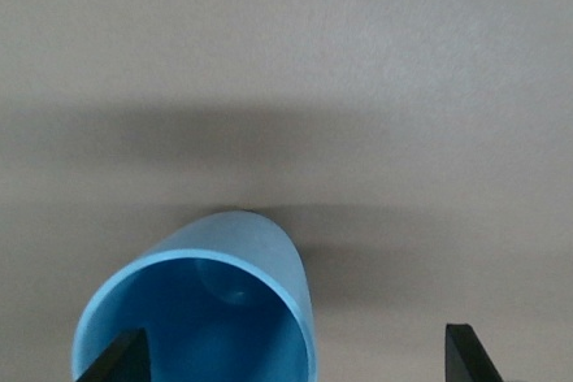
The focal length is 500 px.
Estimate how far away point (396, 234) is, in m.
0.26
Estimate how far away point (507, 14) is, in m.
0.24
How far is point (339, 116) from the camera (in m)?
0.25
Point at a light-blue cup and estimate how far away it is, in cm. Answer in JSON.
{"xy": [218, 296], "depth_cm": 25.9}
